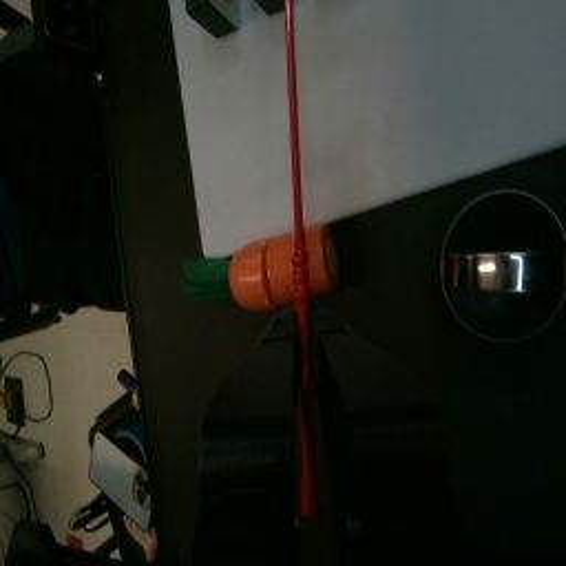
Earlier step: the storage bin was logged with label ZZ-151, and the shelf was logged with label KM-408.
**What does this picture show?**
A dark gripper holds a thin red stick above a toy carrot on a black surface, with a white sheet or board and a shiny metallic ring-like object nearby.

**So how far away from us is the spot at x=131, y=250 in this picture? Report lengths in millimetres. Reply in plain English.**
Looks like 352 mm.

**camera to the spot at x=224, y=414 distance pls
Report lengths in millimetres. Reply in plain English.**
77 mm or so.

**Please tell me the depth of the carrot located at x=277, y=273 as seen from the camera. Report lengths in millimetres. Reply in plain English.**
Roughly 227 mm.

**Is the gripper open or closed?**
Closed around a thin red stick

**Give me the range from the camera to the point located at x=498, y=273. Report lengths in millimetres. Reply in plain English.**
Roughly 174 mm from the viewpoint.

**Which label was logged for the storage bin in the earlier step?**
The storage bin was logged with label ZZ-151.

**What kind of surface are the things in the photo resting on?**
A black tabletop

